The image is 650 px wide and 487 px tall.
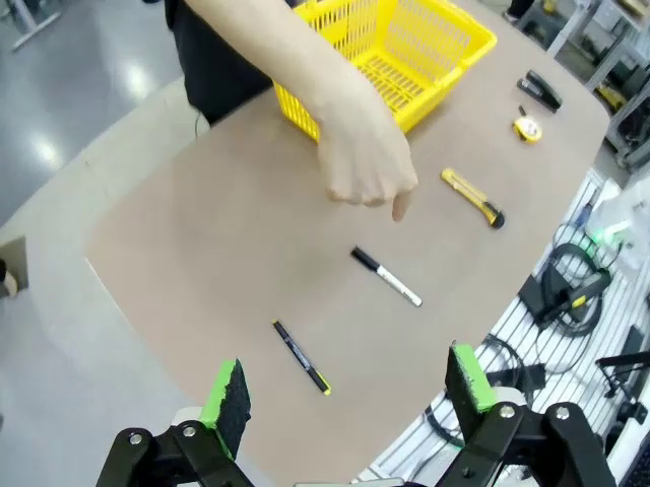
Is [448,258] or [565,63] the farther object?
[565,63]

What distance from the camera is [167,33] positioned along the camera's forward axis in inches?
75.60

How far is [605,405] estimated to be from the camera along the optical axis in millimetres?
647

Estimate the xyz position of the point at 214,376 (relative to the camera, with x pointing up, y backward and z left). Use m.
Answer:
(-0.193, -0.498, 0.157)

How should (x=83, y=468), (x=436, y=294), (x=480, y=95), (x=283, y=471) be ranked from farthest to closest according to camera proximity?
(x=83, y=468), (x=480, y=95), (x=436, y=294), (x=283, y=471)

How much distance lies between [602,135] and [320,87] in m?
0.853

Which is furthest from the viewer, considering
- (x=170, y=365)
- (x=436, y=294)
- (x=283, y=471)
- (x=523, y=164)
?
(x=523, y=164)

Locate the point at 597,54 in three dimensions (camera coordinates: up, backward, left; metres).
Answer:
(1.645, -2.198, -2.374)

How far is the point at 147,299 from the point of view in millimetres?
525

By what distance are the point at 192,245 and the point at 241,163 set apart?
0.162 m

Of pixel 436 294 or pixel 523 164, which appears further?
pixel 523 164

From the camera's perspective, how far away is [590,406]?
64.7cm

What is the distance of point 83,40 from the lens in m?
1.881

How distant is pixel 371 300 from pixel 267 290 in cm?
15.7

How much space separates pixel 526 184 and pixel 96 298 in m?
1.586

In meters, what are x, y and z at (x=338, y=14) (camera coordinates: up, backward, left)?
(0.403, -0.555, -0.029)

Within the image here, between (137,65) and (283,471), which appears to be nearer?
(283,471)

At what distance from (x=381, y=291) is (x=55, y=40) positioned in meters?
2.925

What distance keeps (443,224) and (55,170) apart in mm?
1898

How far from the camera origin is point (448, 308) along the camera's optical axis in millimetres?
555

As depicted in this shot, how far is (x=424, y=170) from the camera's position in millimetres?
630

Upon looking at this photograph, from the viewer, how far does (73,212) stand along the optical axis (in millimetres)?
1472

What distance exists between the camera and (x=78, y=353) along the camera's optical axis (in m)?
1.277
